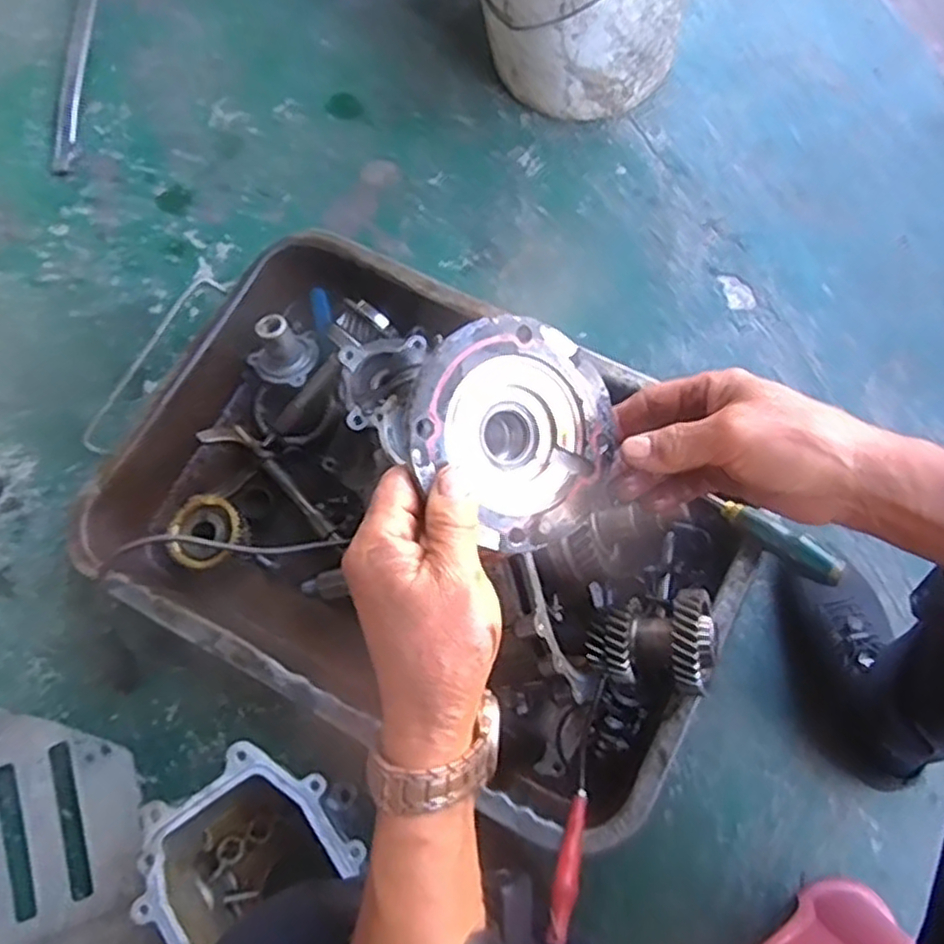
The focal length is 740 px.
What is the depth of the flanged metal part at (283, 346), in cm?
87.1
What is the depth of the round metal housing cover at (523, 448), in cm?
37.6
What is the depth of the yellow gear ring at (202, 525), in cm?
79.8
